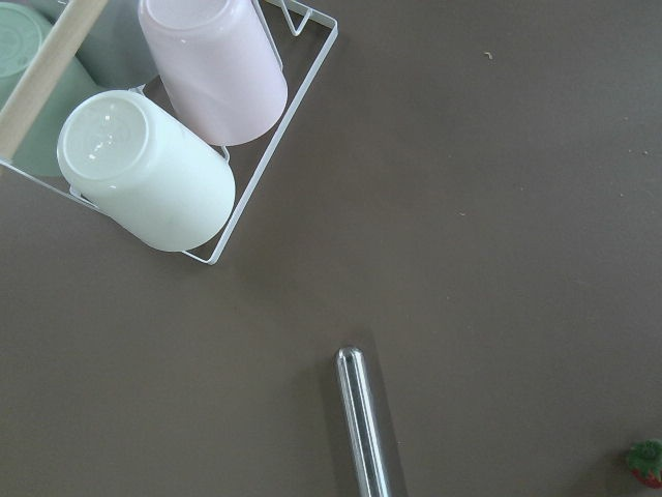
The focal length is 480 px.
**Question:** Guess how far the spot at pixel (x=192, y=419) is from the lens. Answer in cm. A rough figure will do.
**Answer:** 37cm

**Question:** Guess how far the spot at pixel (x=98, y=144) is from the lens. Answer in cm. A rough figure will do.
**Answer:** 23cm

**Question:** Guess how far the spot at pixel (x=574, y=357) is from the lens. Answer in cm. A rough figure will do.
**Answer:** 36cm

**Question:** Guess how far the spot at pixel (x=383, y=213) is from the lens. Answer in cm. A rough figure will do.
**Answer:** 39cm

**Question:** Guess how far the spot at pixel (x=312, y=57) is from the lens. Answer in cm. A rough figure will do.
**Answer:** 41cm

